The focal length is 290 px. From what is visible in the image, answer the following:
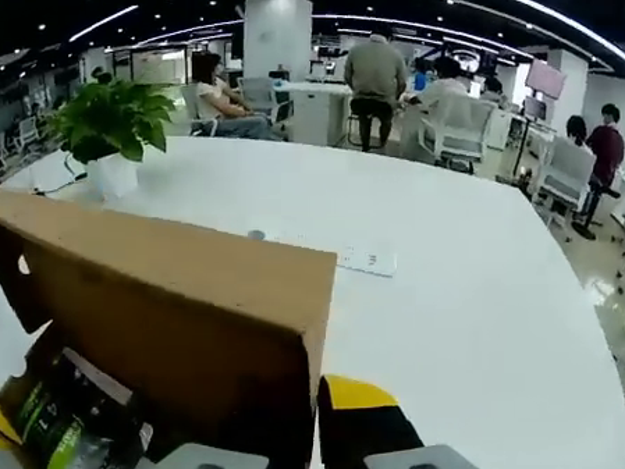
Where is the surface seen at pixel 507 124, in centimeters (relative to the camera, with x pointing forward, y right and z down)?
(417.2, 352.2, -200.7)

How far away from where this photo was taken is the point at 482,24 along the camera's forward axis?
416.7 cm

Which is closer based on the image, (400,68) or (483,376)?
(483,376)

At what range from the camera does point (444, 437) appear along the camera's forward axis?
0.749 ft

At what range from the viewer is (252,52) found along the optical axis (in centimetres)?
480.5

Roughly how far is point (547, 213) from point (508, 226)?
260.7cm

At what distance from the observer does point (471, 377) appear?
0.288 metres

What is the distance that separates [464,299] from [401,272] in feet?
0.368

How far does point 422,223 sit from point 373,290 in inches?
9.70

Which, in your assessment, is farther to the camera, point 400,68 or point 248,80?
point 248,80

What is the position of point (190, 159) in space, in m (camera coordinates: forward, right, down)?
(0.876, -0.396, -0.248)

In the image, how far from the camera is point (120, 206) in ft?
1.988

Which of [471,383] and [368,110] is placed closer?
[471,383]

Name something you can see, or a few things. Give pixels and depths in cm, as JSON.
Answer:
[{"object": "big white table", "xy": [490, 309], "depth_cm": 38.3}, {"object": "potted plant", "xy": [114, 128], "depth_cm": 52.7}]

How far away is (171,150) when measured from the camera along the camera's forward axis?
96.9cm

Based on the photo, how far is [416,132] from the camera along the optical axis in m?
2.728

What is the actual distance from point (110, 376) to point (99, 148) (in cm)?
56.6

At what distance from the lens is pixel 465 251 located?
0.511m
